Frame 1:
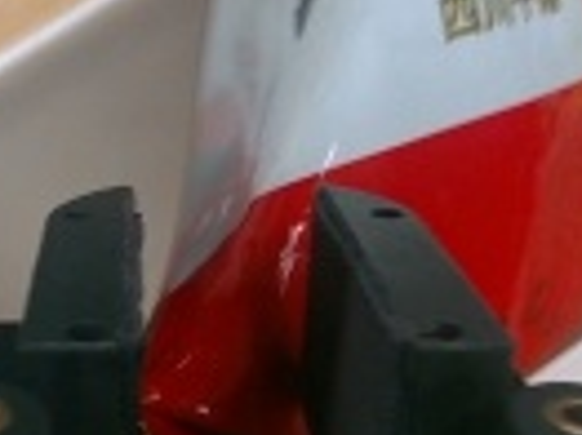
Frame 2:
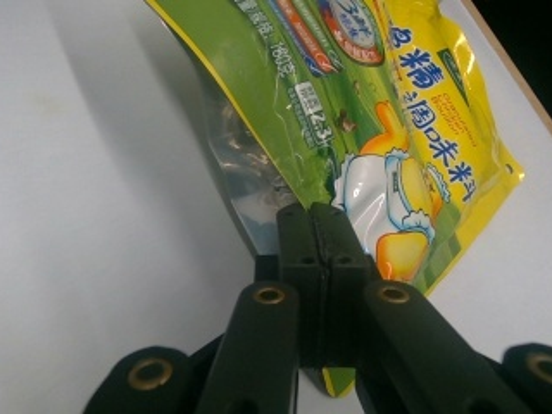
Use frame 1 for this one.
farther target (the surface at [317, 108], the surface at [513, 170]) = surface at [513, 170]
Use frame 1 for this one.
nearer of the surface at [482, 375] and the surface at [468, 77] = surface at [482, 375]
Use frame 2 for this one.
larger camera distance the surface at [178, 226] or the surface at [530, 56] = surface at [530, 56]
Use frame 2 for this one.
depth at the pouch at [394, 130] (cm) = 13.9
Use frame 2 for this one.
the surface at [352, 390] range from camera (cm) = 9.9
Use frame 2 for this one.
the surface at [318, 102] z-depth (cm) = 11.6
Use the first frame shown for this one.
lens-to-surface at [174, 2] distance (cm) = 14.0
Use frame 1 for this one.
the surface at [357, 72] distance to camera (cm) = 12.8
